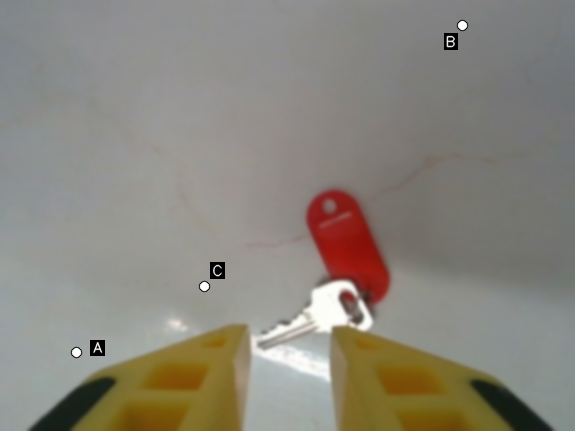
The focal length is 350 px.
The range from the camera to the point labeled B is 127 millimetres.
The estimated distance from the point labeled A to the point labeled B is 236 millimetres.
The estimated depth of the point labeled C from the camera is 164 millimetres.
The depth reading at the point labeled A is 190 millimetres.
